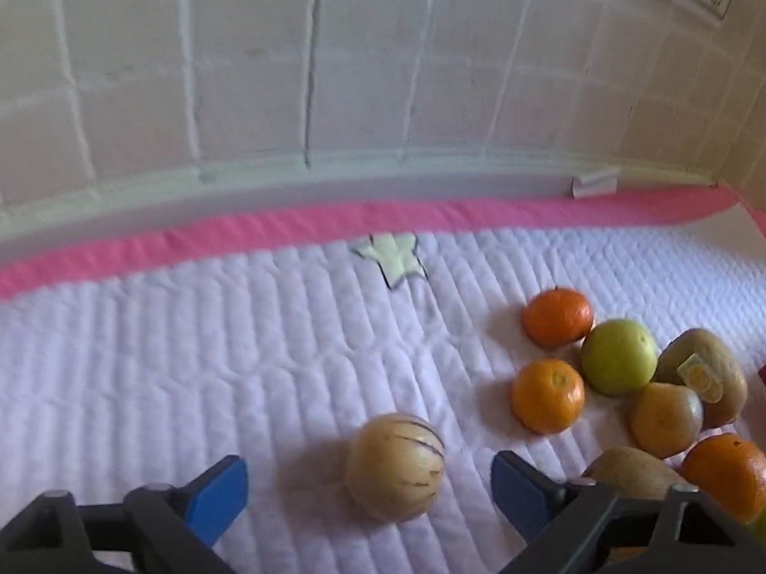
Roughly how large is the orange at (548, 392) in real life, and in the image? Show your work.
True size: about 3.8 cm
Edges: (548, 359), (548, 434)
Size in pixels = 434 - 359 = 75 px
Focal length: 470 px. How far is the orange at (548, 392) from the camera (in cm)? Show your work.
Distance from the camera = focal length * true size / size in pixels = 470 * 3.8 / 75 = 23.8 cm
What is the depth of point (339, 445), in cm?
21.2
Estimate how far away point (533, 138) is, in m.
0.353
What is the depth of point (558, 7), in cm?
25.4
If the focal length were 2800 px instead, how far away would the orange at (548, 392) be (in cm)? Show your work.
Distance from the camera = focal length * true size / size in pixels = 2800 * 3.8 / 75 = 141.9 cm
